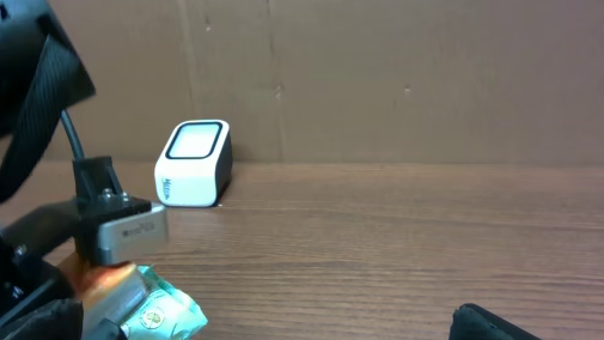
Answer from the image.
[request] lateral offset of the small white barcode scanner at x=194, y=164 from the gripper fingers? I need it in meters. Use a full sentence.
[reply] The side offset from the fingertips to the small white barcode scanner at x=194, y=164 works out to 0.100 meters left.
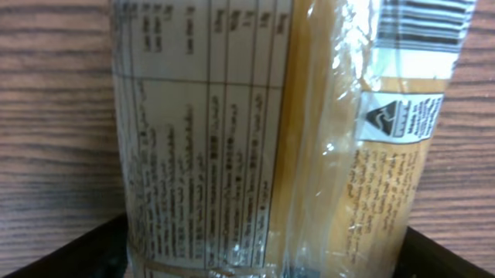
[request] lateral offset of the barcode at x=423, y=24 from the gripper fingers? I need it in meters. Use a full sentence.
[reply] The side offset from the fingertips to the barcode at x=423, y=24 works out to 0.036 meters right.
